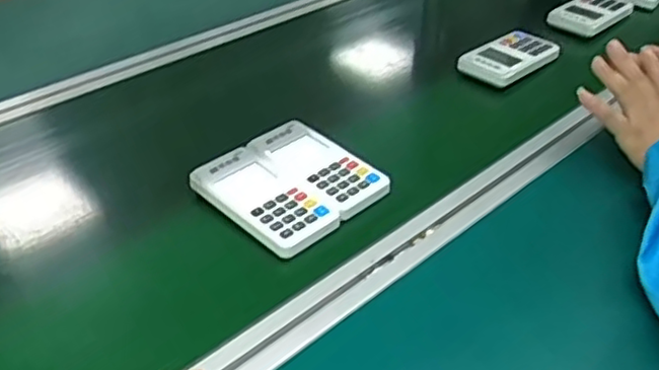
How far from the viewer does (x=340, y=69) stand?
1552 mm

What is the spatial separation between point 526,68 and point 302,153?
0.296 m

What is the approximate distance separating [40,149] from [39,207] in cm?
20.9

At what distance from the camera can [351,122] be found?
163.8 centimetres

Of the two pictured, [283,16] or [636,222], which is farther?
[283,16]

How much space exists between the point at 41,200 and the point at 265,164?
190.5cm

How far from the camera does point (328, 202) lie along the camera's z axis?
24.40 inches

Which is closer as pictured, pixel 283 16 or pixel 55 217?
pixel 283 16

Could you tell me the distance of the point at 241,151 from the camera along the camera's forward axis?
672 mm

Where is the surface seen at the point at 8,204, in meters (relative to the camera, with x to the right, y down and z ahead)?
(-1.065, 0.064, 2.306)

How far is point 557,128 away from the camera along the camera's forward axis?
0.738 meters

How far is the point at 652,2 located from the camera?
3.460 ft

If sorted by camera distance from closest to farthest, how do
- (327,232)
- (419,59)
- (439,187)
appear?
(327,232) → (419,59) → (439,187)

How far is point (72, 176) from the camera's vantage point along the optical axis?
2.219 m

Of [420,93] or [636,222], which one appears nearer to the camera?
[636,222]

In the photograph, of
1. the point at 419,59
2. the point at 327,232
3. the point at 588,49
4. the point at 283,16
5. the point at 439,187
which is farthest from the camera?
the point at 439,187

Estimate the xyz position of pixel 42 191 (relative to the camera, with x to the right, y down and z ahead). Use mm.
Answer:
(-958, 20, 2316)

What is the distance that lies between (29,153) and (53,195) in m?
0.159

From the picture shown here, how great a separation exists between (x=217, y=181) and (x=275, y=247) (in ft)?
0.310

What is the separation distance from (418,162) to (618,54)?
871mm

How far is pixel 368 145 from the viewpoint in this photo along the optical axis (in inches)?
64.86

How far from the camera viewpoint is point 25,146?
2259mm

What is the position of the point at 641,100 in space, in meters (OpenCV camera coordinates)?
(0.310, -0.084, 0.690)
